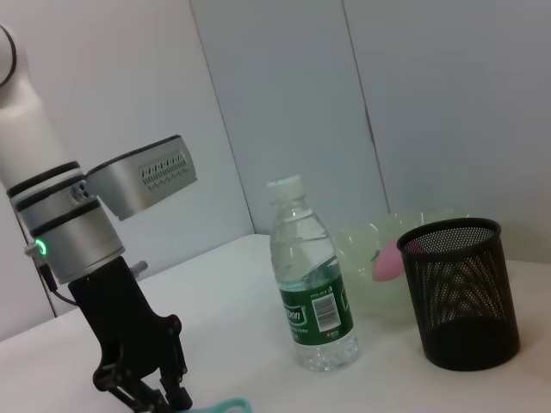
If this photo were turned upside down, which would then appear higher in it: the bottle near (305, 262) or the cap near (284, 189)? The bottle
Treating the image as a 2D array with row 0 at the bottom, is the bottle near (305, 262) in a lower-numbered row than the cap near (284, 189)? Yes
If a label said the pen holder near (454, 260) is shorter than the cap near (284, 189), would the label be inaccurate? Yes
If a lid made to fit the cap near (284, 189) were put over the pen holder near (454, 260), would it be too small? Yes
